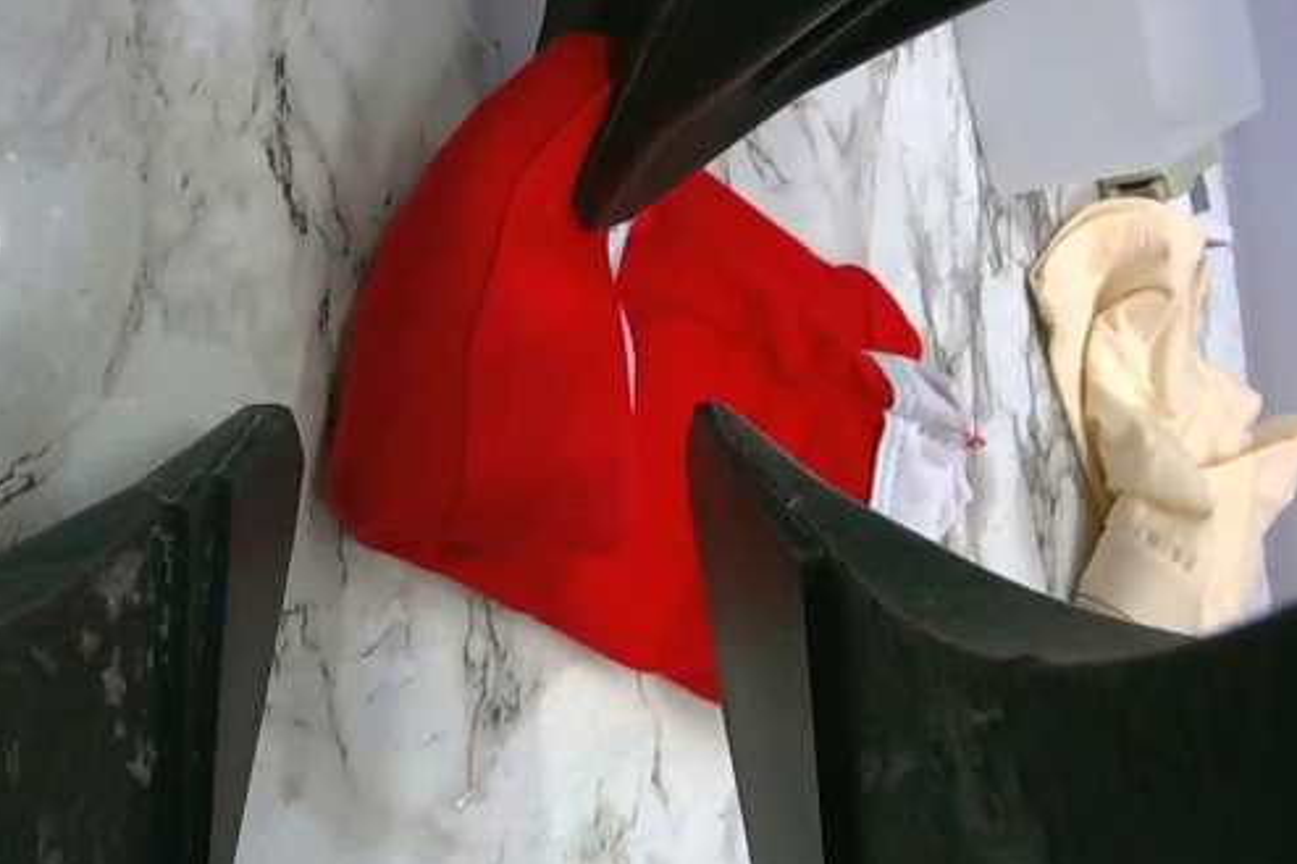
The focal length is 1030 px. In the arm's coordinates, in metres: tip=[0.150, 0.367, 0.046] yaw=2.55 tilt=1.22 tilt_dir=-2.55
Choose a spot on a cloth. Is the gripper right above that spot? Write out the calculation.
Cloth: at (534, 366)
Where the gripper would land: (456, 434)
Error right in the image ~ 0.013 m
Error up in the image ~ 0.011 m
Image right, in the arm's axes = (cos(yaw), sin(yaw)) = (cos(2.55), sin(2.55)) = (-0.830, 0.558)
Image up, in the arm's axes = (-sin(yaw), cos(yaw)) = (-0.558, -0.830)
Move = error right * image right + error up * image up = 0.013 * (-0.830, 0.558) + 0.011 * (-0.558, -0.830) = (-0.017, -0.002) m
New position = tip + move = (0.150, 0.367) + (-0.017, -0.002) = (0.133, 0.365) m
Distance to move = sqrt((-0.017)**2 + (-0.002)**2) = 0.017 m
Lined up (within 0.02 m)? 0.017 < 0.02, so yes
